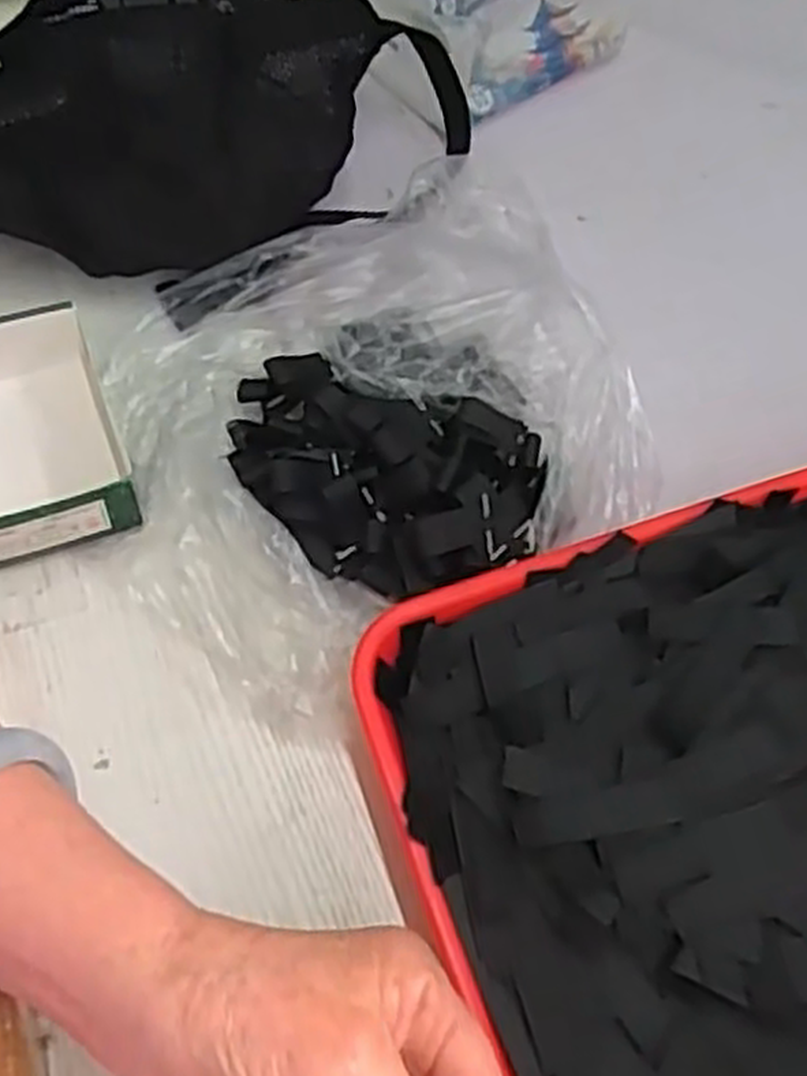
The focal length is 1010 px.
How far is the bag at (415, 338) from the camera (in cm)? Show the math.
Endpoints: (138, 599), (571, 278)
Real size ~ 24.6 cm
Apparent size = sqrt((571 - 138)**2 + (599 - 278)**2) = 539 px
Depth = focal length * real size / apparent size = 1010 * 24.6 / 539 = 46.1 cm
